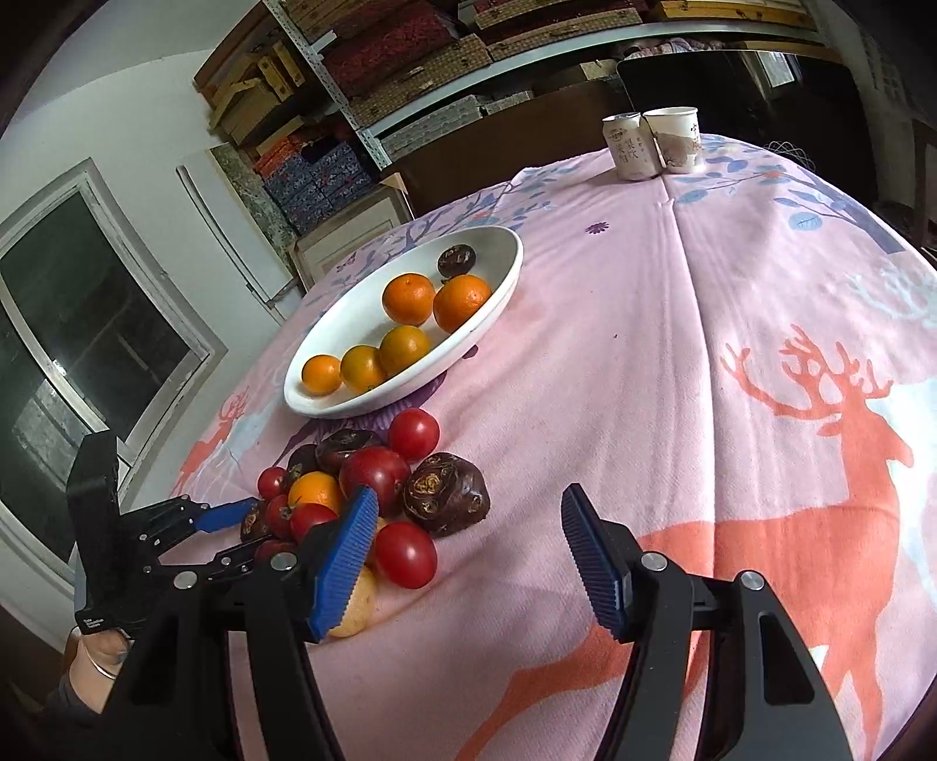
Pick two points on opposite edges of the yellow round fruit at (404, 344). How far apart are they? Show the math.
True size ≈ 3.7 cm
Edges: (380, 361), (423, 332)
Size in pixels = sqrt((423 - 380)^2 + (361 - 332)^2) = 52 px
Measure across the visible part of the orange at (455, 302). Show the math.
True size ≈ 4.3 cm
Edges: (436, 322), (479, 278)
Size in pixels = sqrt((479 - 436)^2 + (322 - 278)^2) = 62 px
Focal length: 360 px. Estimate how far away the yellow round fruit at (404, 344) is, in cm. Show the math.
Depth = focal length * true size / size in pixels = 360 * 3.7 / 52 = 25.6 cm
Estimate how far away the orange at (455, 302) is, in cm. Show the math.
Depth = focal length * true size / size in pixels = 360 * 4.3 / 62 = 25.0 cm
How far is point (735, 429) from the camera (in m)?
0.128
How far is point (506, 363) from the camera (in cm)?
23.6
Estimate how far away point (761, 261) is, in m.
0.175
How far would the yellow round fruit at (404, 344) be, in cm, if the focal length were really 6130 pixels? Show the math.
Depth = focal length * true size / size in pixels = 6130 * 3.7 / 52 = 436.2 cm
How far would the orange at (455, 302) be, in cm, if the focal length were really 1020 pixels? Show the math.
Depth = focal length * true size / size in pixels = 1020 * 4.3 / 62 = 70.7 cm
